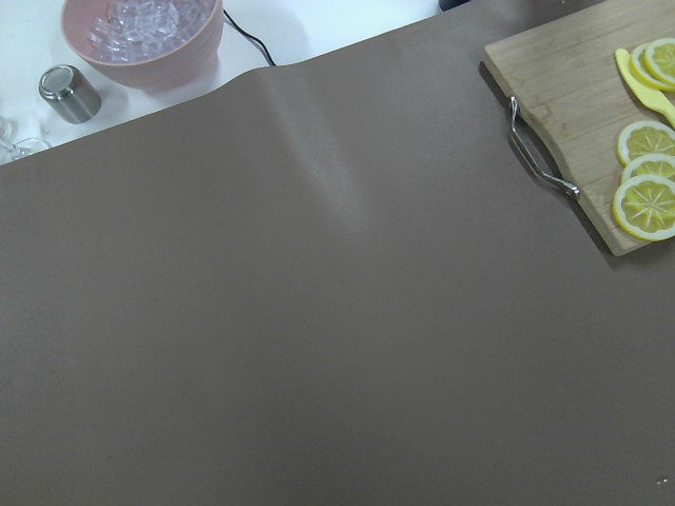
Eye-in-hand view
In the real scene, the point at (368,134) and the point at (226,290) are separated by 0.203 meters, point to point.
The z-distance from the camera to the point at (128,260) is 0.456 meters.
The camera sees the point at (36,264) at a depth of 0.464 meters.
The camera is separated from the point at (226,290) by 0.436 meters.
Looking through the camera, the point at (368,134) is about 0.482 meters away.
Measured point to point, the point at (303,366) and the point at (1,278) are 0.303 meters apart.
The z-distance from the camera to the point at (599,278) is 0.408 meters.
